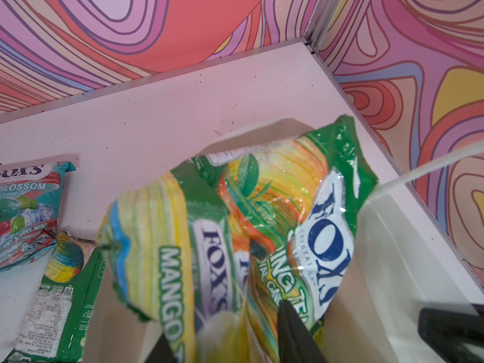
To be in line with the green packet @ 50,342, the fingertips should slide 216 millimeters left.
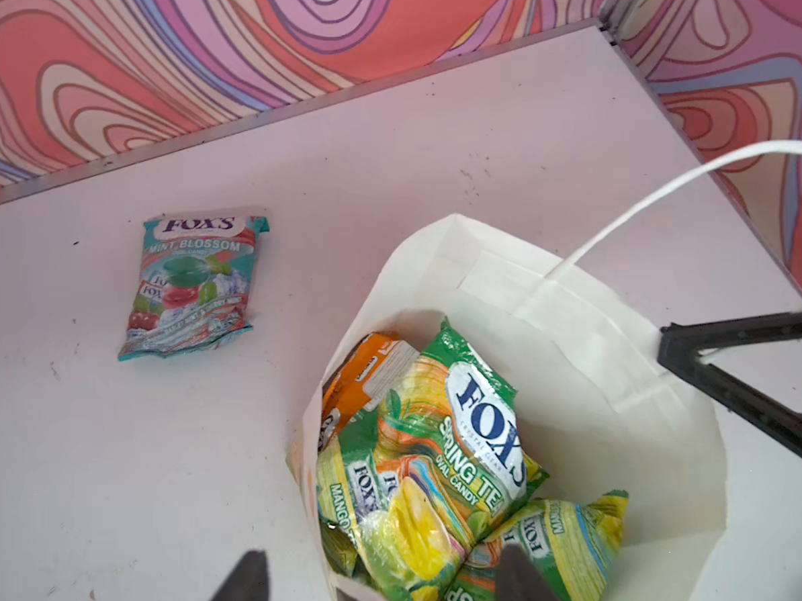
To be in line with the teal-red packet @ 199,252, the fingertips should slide 175 millimeters left.
